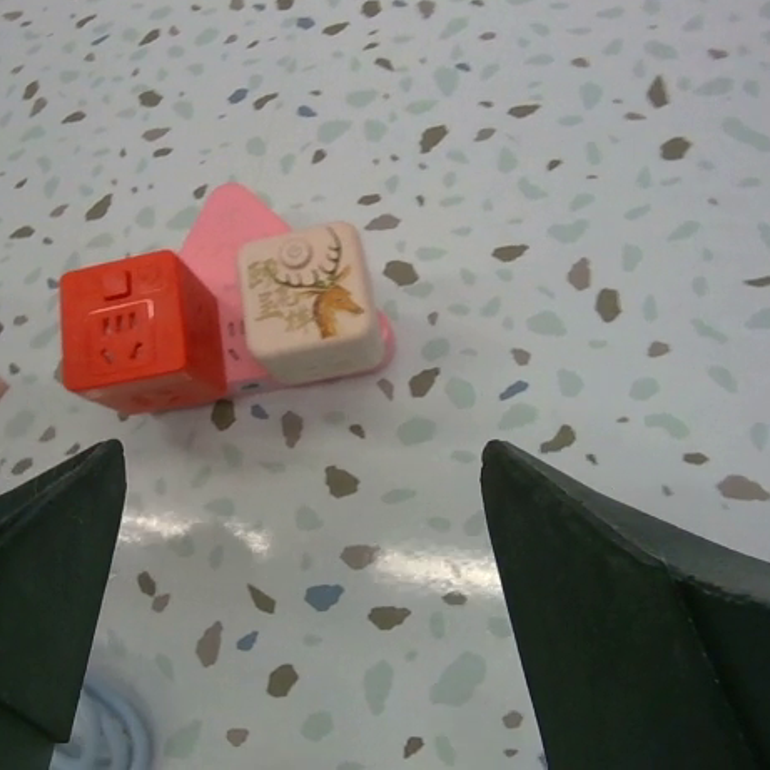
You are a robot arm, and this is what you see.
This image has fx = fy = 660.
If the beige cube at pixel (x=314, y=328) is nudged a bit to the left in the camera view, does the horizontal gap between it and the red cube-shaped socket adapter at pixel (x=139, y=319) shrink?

Yes

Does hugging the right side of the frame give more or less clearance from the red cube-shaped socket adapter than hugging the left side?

More

